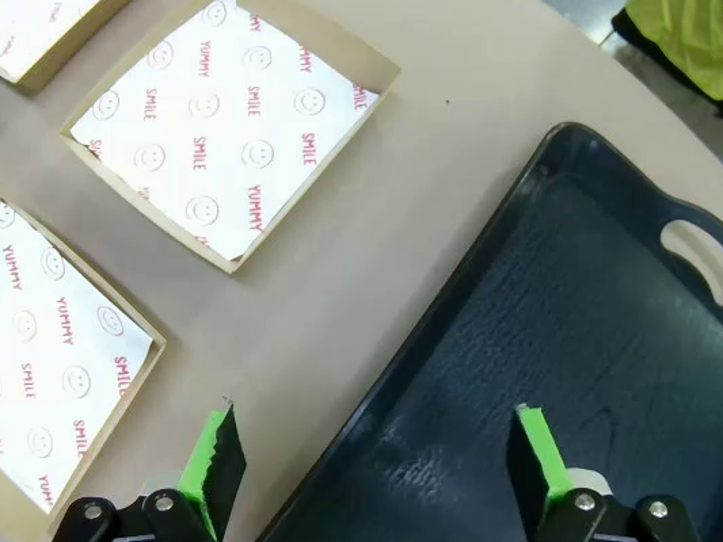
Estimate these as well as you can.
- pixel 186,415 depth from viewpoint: 23.4 cm.
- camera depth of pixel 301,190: 26.0 cm.
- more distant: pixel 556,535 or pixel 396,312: Pixel 396,312.
